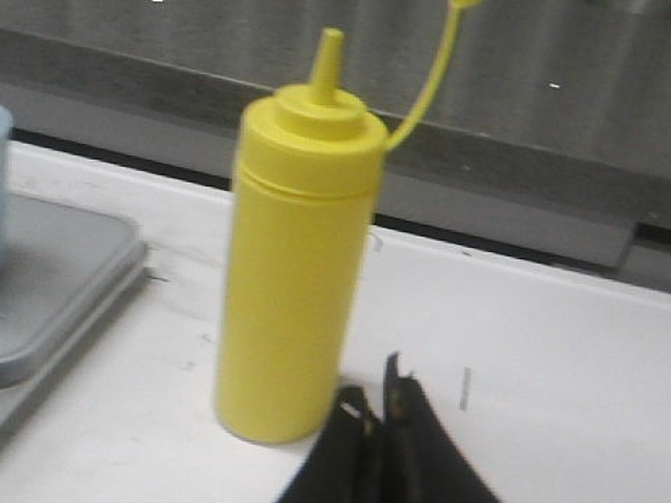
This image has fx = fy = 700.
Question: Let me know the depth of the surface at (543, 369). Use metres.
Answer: In camera coordinates, the surface at (543, 369) has a depth of 0.437 m.

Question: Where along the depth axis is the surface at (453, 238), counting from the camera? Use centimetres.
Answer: The estimated depth of the surface at (453, 238) from the camera is 56.3 cm.

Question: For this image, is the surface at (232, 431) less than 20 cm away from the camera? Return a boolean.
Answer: false

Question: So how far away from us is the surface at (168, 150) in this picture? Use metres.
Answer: The camera sees the surface at (168, 150) at a depth of 0.576 m.

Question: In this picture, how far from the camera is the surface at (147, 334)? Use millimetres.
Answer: The range from the camera to the surface at (147, 334) is 415 mm.

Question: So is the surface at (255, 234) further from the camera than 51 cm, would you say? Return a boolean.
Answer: false

